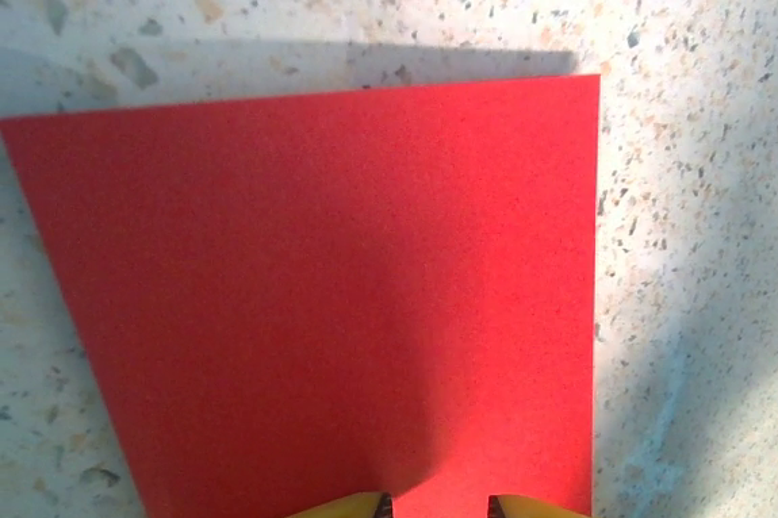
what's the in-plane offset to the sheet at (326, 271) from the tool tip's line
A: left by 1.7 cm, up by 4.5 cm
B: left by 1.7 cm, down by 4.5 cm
A
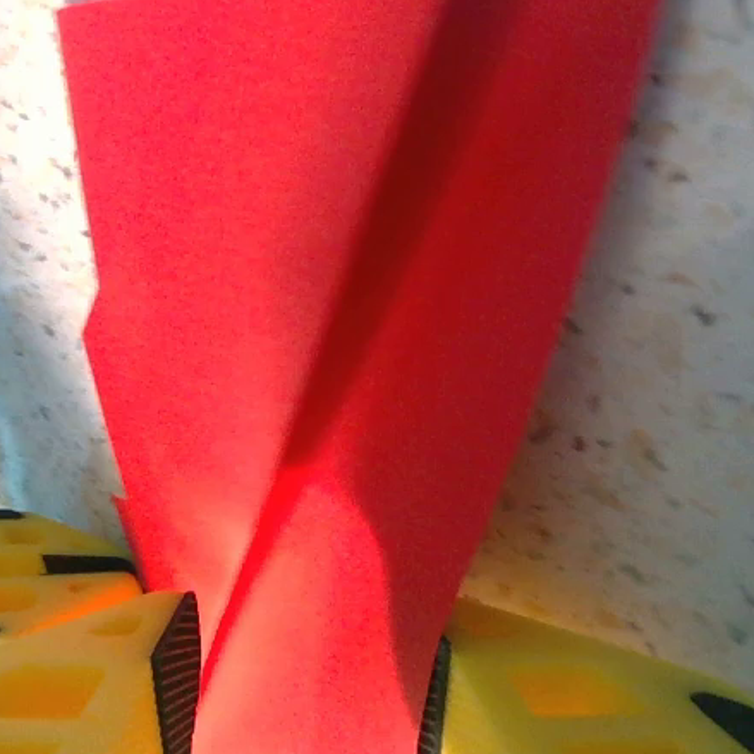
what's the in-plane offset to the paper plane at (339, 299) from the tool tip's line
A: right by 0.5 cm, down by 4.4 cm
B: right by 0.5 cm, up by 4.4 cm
B
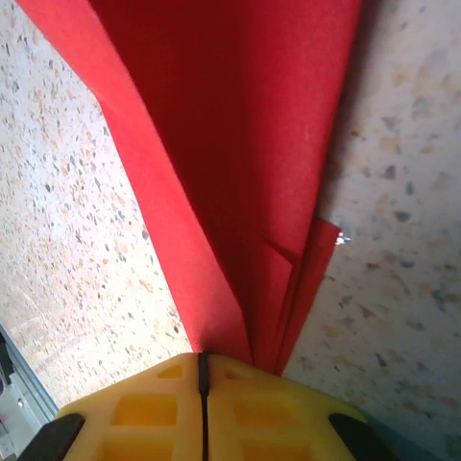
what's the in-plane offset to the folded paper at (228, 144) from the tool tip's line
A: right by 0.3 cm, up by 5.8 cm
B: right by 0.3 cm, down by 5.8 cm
A
